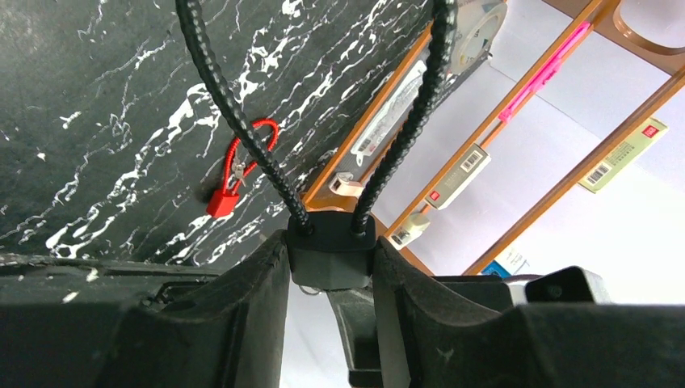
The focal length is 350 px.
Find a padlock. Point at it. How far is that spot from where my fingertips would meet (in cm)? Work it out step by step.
Where the fingertips would meet: at (330, 239), depth ≈ 14.9 cm
Padlock: at (224, 200), depth ≈ 42.2 cm
Forward = object depth - fingertip depth = 42.2 - 14.9 = 27.3 cm
Right of the fingertips ≈ -13.2 cm
Down from the fingertips ≈ -1.4 cm
Total distance = √(forward² + right² + down²) = √(27.3² + (-13.2)² + (-1.4)²) = 30.4 cm
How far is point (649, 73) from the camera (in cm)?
55.3
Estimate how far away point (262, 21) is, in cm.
29.8
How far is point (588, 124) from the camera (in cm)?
74.9
